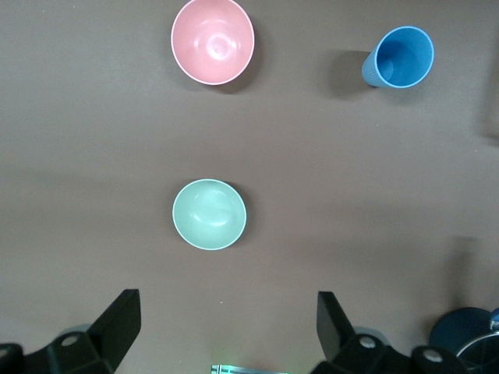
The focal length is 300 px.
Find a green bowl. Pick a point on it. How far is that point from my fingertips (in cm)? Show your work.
Where the fingertips would meet: at (231, 298), depth ≈ 16.4 cm
Green bowl: at (208, 206), depth ≈ 59.3 cm
Forward = object depth − fingertip depth = 59.3 − 16.4 = 42.9 cm
Right of the fingertips ≈ -7.3 cm
Down from the fingertips ≈ -2.3 cm
Distance = √(forward² + right² + down²) = √(42.9² + (-7.3)² + (-2.3)²) = 43.6 cm
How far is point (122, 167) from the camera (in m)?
0.591
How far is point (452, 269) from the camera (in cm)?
60.0
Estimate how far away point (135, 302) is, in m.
0.145
